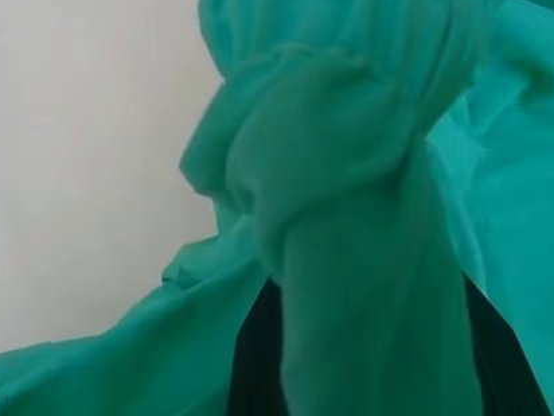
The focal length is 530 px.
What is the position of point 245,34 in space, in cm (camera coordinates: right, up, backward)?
(-0.4, 2.4, -7.2)

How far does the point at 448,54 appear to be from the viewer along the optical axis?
0.07m

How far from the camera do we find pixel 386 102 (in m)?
0.07

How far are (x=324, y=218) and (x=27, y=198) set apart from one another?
0.21 metres

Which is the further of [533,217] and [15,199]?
[15,199]

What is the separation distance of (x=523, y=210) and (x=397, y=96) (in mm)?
88

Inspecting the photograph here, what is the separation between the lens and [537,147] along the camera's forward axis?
5.35 inches

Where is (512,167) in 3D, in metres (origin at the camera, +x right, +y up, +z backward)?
(0.063, 0.011, -0.137)

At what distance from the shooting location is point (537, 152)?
0.14 meters

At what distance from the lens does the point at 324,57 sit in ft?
0.21

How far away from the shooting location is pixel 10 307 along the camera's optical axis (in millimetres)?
231

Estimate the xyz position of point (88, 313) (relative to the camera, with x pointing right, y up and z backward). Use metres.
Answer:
(-0.074, -0.041, -0.217)

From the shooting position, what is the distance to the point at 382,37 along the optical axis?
69 millimetres

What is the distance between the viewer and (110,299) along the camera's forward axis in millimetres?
215

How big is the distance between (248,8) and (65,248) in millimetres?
181

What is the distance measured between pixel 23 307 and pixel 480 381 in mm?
210

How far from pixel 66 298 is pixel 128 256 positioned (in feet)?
0.10

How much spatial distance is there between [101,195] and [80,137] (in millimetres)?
30

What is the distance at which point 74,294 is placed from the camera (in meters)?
0.22
